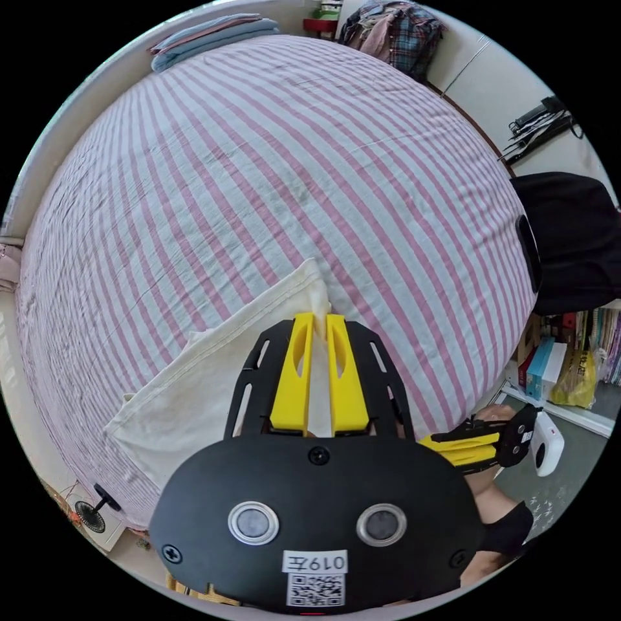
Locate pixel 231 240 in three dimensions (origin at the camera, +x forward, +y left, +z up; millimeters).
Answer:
(270, 134, 124)

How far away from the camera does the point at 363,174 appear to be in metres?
0.273

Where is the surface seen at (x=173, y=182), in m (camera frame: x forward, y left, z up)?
(0.248, 0.292, 0.278)

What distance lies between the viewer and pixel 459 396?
0.326m

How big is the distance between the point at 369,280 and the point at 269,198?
8.71 inches

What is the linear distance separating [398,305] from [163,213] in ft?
1.594

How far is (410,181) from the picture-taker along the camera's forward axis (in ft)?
0.904

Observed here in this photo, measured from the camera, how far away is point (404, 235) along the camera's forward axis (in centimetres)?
28.7

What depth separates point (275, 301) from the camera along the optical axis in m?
0.261

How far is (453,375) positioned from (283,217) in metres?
0.470

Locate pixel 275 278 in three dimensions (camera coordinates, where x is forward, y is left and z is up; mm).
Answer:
(277, 58, 57)

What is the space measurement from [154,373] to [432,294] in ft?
1.834

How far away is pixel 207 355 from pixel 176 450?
27.0cm

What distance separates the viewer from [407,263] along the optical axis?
0.958 ft

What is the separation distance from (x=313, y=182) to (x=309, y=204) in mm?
46

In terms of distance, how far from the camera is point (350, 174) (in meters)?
0.272

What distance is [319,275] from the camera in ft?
0.883

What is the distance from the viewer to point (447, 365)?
0.318 metres
